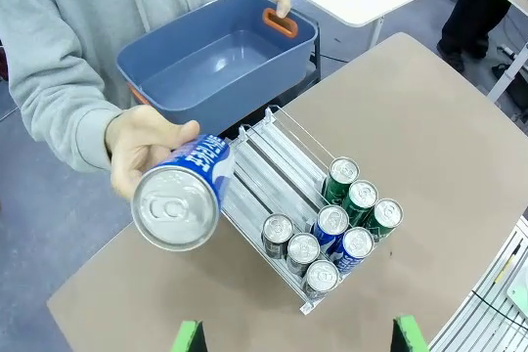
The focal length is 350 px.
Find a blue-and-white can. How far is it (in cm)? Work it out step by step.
Pixel: (355, 246)
Opposite edges: (341, 239), (362, 260)
Size in the image = sqrt((362 - 341)**2 + (260 - 239)**2) = 30 px
Physical size ~ 4.6 cm
Distance from the camera = focal length * physical size / size in the image = 350 * 4.6 / 30 = 53.7 cm
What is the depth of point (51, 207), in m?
1.57
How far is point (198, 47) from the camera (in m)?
0.58
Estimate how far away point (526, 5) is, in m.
1.14
